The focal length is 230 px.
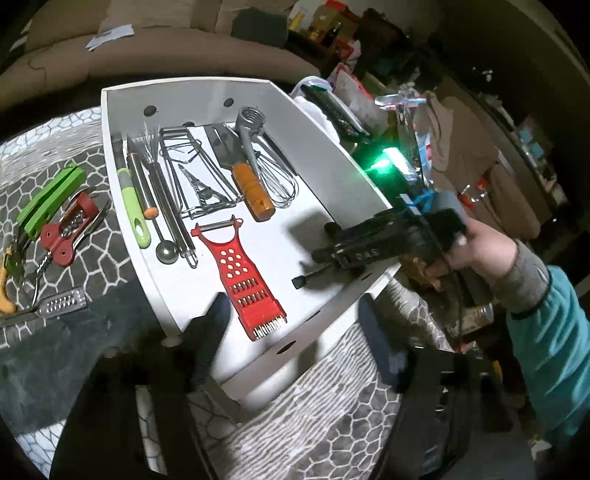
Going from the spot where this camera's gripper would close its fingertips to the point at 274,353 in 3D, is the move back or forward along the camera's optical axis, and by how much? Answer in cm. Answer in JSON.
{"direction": "forward", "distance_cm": 6.0}

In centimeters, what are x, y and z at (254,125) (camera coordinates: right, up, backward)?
(-6.8, 19.7, -36.1)

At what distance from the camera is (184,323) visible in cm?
20.1

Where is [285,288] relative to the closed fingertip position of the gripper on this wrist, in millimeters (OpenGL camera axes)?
(-9, -27, -149)

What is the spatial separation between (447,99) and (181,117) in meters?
1.709

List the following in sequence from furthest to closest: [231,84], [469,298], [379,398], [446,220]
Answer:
[231,84], [379,398], [469,298], [446,220]

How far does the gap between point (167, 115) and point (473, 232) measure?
1.412ft

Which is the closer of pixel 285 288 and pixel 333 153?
pixel 285 288

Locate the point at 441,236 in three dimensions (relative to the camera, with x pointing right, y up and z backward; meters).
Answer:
(0.122, 0.002, -0.159)

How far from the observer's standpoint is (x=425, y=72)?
74.24 inches

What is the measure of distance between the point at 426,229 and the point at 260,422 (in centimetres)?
24.5

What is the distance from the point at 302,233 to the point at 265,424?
265mm

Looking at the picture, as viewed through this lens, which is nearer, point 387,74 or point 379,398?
point 379,398

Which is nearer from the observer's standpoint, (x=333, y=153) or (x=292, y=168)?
(x=333, y=153)

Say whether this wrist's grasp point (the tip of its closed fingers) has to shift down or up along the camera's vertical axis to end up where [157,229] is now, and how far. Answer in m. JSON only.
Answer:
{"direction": "up", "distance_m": 0.045}

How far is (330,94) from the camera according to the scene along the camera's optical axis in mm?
425

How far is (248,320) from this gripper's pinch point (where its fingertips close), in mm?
123

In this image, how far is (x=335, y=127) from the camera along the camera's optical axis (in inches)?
15.44

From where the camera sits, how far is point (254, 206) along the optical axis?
30.3cm

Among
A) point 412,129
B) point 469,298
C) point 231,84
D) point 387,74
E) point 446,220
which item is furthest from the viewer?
point 387,74

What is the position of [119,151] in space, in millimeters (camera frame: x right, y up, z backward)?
(-253, 127, -242)

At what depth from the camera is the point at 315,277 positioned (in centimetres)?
31.0

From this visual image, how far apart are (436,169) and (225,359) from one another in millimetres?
1427

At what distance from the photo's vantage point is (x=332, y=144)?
1.100ft

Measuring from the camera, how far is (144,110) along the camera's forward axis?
0.250 m

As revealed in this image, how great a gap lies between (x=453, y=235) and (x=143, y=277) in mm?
229

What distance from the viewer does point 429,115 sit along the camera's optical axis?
3.086 feet
